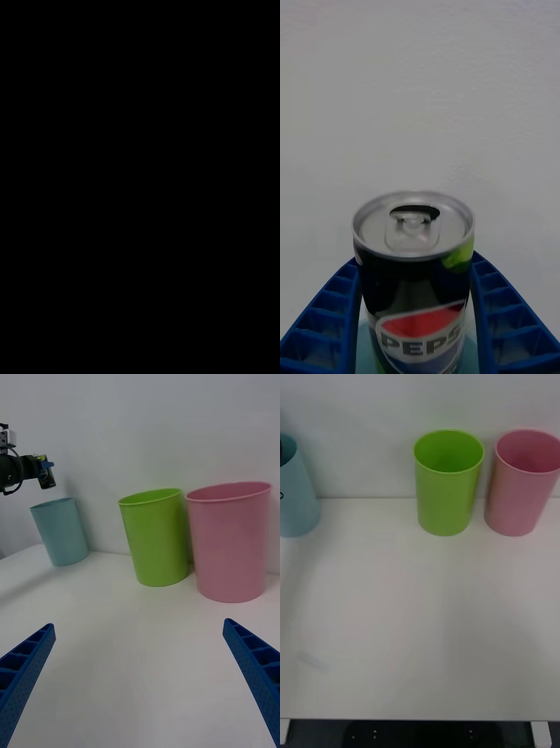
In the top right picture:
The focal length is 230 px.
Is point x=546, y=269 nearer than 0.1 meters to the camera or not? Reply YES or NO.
NO.
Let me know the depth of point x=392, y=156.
~0.215 meters.
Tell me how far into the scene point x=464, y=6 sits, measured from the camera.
~0.171 meters.
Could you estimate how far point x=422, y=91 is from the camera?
~0.193 meters.
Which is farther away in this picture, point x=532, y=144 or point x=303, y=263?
Point x=303, y=263.
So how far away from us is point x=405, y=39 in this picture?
~0.185 meters.
